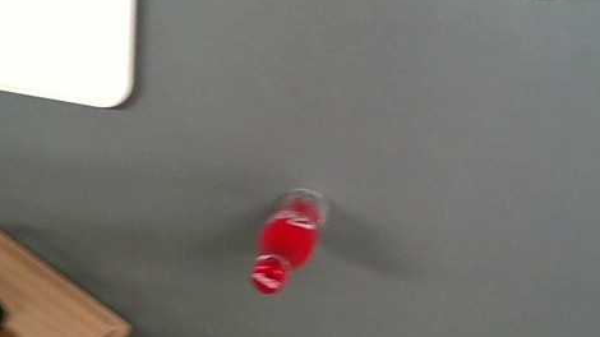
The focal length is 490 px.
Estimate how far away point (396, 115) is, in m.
0.542
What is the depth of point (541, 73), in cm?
51.6
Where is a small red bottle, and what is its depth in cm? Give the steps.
Location: (287, 240)
Opposite edges: (264, 225), (310, 256)
Span in pixels = √((310 - 264)² + (256 - 225)²) = 55 px
Real span ≈ 5.2 cm
Distance = focal length · real span / span in pixels = 490 · 5.2 / 55 = 46.3 cm
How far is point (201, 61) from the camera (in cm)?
54.3
